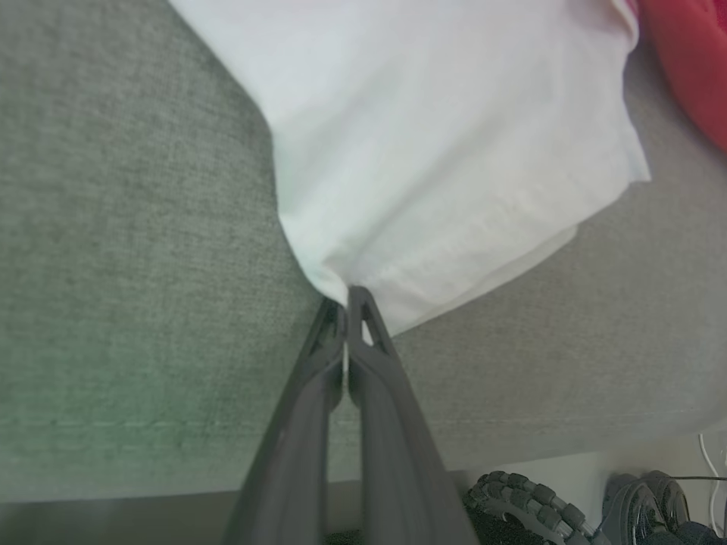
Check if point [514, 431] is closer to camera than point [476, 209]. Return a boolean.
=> false
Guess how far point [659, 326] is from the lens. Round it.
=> 0.19 metres
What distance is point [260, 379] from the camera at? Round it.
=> 0.09 metres
